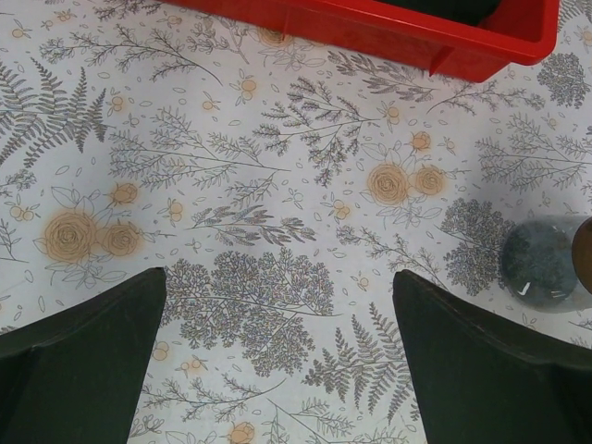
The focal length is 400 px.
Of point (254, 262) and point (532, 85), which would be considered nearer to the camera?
point (254, 262)

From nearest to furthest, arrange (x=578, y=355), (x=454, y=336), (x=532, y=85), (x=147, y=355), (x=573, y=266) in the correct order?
1. (x=578, y=355)
2. (x=454, y=336)
3. (x=147, y=355)
4. (x=573, y=266)
5. (x=532, y=85)

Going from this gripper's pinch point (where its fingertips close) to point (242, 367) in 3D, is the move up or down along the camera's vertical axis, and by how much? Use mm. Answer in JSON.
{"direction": "down", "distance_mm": 99}

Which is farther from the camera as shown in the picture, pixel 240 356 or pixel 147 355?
pixel 240 356

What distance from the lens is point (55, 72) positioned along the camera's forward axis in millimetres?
342

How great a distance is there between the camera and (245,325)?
33.0cm

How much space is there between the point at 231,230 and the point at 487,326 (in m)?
0.269

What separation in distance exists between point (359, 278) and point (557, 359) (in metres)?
0.283

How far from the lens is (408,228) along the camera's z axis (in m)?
0.366

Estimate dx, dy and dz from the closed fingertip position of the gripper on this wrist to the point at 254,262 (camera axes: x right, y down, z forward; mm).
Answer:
(-29, 14, 191)

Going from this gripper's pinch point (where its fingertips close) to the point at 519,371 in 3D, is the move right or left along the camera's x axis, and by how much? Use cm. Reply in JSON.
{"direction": "right", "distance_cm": 4.6}

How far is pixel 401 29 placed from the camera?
0.318 m

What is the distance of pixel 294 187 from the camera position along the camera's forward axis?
0.356m

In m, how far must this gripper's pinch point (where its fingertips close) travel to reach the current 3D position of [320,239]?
0.205

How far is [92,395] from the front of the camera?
0.091 meters

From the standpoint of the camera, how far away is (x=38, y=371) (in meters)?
0.071

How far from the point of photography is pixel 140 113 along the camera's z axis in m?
0.347

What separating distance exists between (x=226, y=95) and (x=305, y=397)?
27.2 cm

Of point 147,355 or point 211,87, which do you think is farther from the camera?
point 211,87

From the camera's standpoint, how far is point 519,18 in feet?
1.170

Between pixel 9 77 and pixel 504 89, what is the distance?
1.523 ft

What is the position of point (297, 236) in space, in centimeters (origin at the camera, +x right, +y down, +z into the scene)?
(0.1, 1.3, 34.9)

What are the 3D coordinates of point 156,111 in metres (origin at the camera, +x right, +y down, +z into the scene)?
(-0.124, -0.098, 0.349)

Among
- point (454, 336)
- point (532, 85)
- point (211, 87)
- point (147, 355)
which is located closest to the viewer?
point (454, 336)

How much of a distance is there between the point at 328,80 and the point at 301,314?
0.713 feet

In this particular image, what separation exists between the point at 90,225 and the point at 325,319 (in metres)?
0.213

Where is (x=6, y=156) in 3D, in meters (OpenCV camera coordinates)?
(-0.243, -0.054, 0.324)
